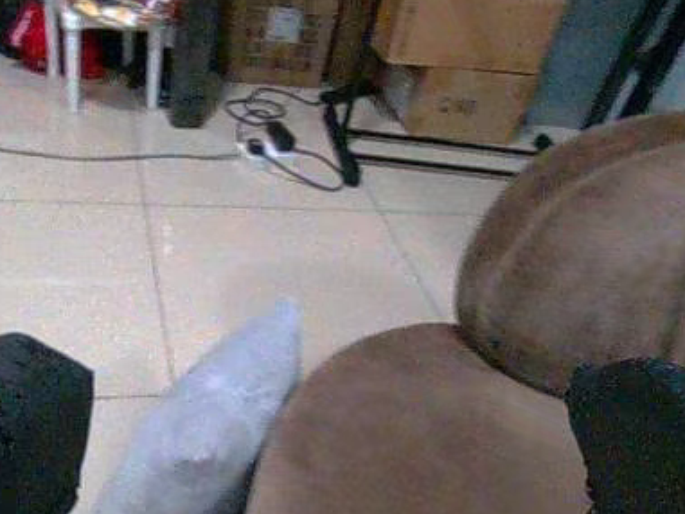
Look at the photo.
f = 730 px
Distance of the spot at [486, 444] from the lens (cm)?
69.4 centimetres.
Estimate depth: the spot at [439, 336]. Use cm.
85.5 centimetres.
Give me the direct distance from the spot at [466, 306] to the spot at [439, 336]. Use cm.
5.1 centimetres.
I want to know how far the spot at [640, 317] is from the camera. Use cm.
75.9 centimetres.
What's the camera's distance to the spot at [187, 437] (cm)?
65.5 centimetres.
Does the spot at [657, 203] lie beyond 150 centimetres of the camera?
No.
